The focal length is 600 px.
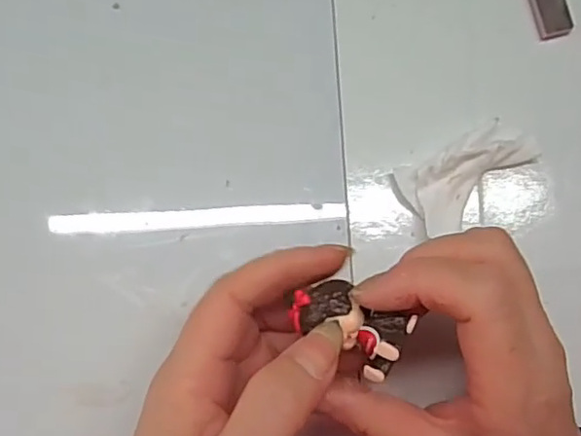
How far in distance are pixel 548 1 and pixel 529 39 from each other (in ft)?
0.062

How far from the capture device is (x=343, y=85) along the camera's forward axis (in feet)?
0.938

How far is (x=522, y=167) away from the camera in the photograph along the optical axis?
28.3 cm

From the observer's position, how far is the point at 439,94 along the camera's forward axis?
0.941ft

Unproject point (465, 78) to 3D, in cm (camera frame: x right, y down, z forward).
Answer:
(8.3, -6.2, 28.9)

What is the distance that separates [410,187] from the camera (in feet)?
0.893

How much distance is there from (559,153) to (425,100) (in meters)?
0.068

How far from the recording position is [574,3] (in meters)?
0.293

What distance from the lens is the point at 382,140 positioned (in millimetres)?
283

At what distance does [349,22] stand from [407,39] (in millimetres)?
27

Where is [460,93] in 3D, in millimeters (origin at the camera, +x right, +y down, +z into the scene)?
(81, -55, 288)

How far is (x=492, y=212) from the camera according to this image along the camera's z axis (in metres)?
0.280

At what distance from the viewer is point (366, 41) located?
290mm

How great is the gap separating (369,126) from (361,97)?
0.013 m

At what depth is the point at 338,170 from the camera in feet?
0.917

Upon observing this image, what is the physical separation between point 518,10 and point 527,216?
0.315 ft

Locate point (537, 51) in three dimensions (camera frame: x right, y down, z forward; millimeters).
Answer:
(118, -75, 291)
